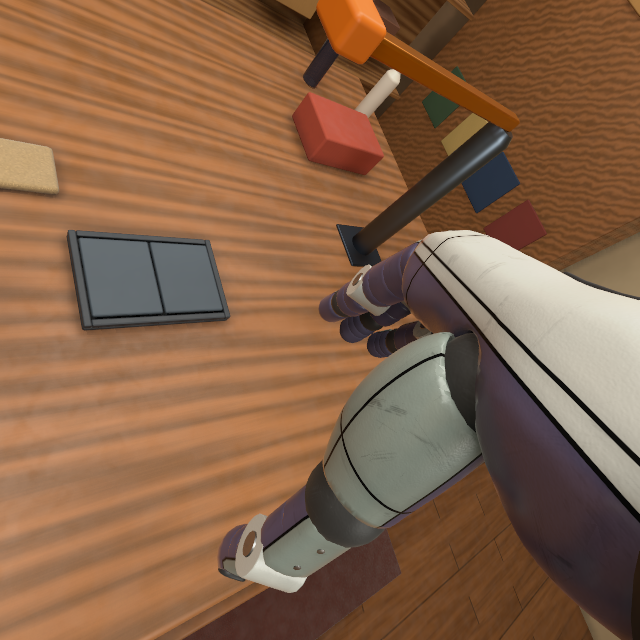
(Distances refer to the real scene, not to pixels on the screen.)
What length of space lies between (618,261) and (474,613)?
194.5cm

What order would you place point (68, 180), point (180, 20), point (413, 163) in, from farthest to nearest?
point (413, 163)
point (180, 20)
point (68, 180)

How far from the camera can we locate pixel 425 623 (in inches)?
69.12

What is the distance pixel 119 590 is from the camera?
550 mm

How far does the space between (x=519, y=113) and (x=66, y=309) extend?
2.405m

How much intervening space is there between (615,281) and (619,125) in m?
0.798

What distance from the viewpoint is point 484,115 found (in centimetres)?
78.3

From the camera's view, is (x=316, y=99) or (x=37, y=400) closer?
(x=37, y=400)

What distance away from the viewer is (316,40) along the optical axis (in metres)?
2.099

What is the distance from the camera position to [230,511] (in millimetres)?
679

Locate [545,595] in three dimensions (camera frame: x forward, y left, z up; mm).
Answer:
(2300, -1278, -1562)

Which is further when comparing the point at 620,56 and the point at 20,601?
the point at 620,56

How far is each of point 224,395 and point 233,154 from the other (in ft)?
2.091

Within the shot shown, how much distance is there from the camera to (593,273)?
7.484 ft

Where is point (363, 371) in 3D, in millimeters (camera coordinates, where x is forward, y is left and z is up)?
(1004, -108, -127)

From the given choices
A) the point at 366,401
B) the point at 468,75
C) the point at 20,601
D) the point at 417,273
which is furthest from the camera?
the point at 468,75

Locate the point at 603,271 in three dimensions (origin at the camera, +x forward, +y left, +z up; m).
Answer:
(2.245, -1.569, 0.268)

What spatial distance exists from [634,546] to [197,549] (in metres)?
0.703

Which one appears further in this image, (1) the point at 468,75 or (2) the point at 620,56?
(1) the point at 468,75

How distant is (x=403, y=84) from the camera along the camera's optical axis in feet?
9.936

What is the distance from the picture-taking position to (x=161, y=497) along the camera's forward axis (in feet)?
2.054

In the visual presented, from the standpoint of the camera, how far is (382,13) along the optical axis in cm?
205.2

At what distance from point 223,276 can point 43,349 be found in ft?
1.177
